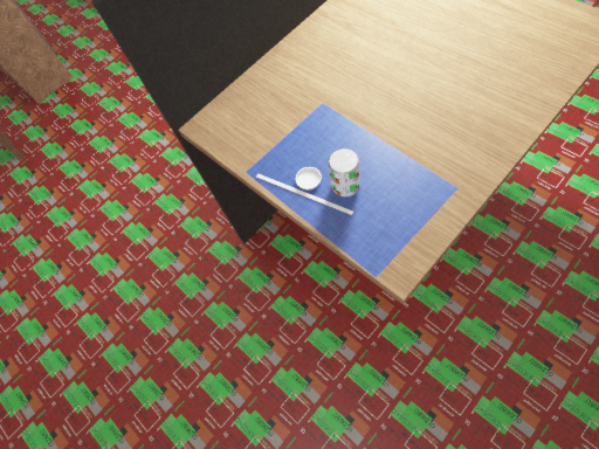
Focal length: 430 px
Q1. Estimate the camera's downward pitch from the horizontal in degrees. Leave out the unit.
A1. 61

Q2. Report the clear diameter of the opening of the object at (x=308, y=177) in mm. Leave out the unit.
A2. 63

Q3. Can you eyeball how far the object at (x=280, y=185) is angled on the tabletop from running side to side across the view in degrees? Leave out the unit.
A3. 29

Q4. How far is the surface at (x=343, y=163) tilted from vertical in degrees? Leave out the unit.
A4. 90

